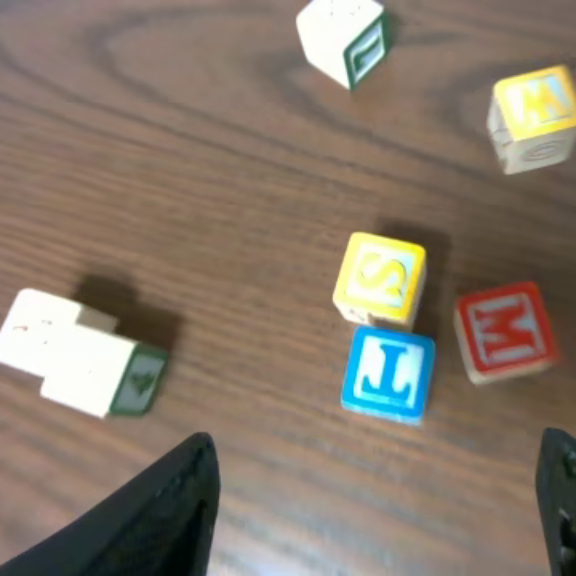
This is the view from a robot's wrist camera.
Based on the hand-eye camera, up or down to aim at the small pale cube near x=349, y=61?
up
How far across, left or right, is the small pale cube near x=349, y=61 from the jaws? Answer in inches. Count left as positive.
0.4
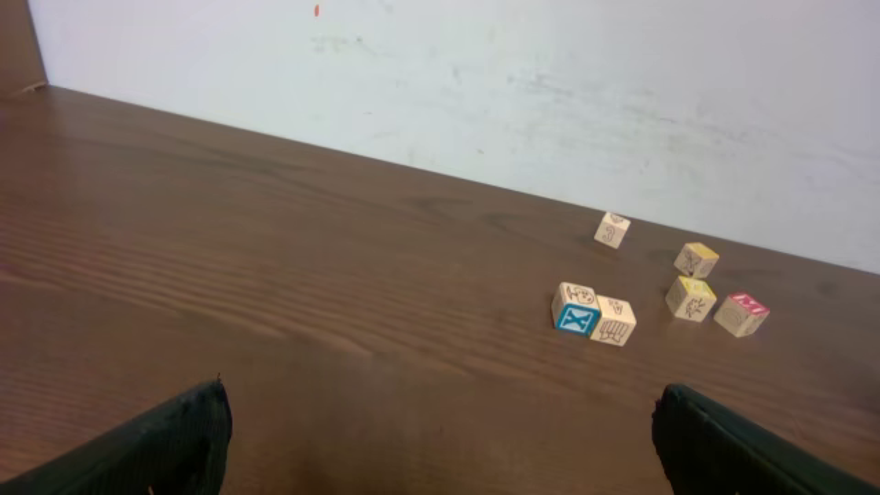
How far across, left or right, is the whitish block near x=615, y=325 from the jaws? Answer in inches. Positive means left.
-5.6
